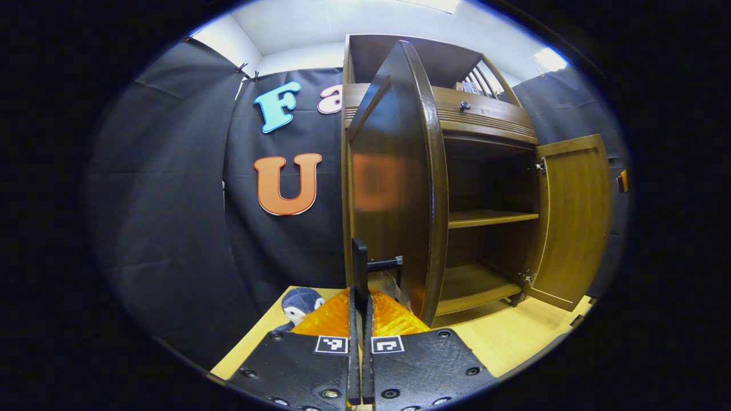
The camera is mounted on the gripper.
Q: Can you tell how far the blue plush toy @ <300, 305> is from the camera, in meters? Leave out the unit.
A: 0.303
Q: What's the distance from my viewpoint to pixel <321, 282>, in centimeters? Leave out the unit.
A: 74.3
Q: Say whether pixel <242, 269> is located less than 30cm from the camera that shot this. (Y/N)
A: N.
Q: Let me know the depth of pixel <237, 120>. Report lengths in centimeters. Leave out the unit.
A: 64.1
